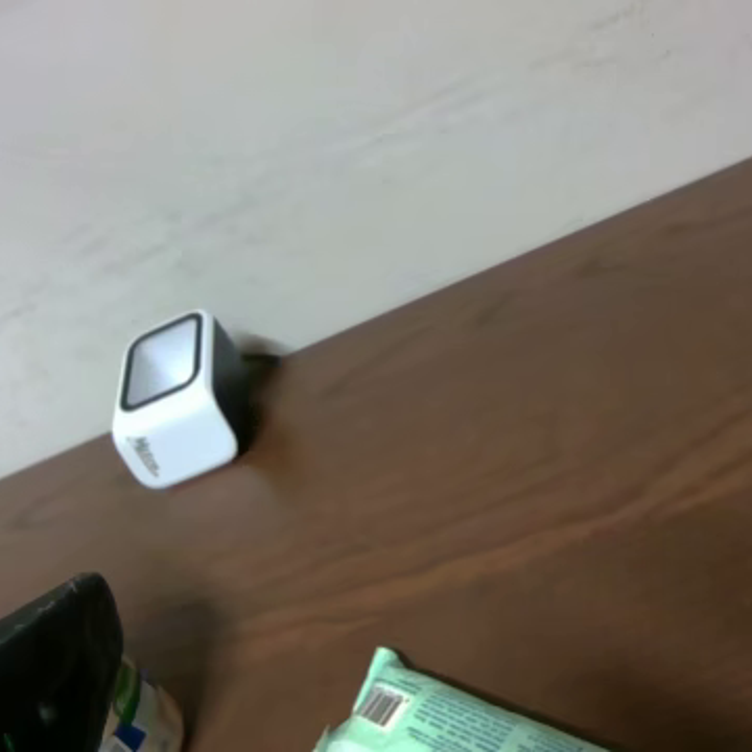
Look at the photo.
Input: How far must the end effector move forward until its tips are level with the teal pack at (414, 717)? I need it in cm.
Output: About 10.2cm
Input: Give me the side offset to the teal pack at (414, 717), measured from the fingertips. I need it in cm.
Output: Left: 1.1cm
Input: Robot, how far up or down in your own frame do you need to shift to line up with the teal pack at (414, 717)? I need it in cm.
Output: Down: 14.8cm
